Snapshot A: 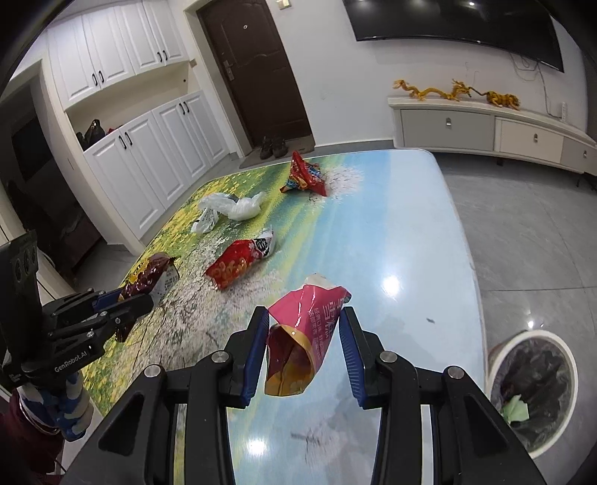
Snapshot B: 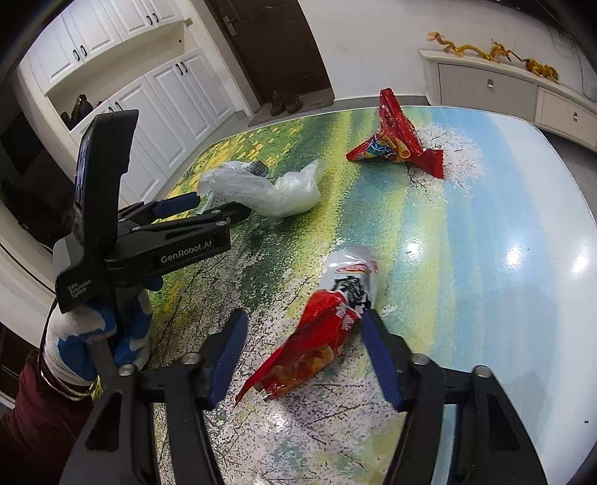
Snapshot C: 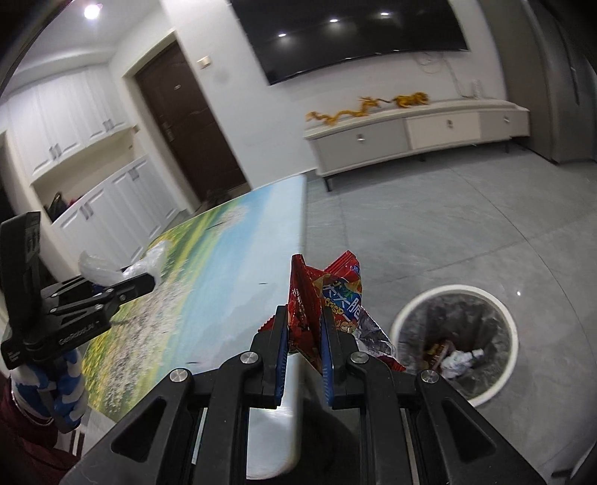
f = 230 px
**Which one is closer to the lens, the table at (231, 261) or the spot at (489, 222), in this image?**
the table at (231, 261)

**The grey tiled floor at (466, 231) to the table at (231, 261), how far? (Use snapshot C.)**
92.2 cm

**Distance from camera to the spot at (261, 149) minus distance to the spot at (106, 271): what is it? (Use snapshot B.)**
20.4 cm

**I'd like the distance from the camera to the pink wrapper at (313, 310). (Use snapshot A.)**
10.6 cm

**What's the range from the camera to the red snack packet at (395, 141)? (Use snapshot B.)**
15.8 cm

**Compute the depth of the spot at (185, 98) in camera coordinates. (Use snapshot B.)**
140.5 cm

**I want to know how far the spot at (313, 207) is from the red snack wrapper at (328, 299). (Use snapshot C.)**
131.4 cm

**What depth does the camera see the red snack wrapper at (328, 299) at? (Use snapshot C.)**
13.5 cm

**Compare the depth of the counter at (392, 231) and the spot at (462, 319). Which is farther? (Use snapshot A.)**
the counter at (392, 231)

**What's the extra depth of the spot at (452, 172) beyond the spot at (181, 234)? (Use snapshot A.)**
65.7 cm

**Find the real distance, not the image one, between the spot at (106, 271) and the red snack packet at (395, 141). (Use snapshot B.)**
21.8 cm

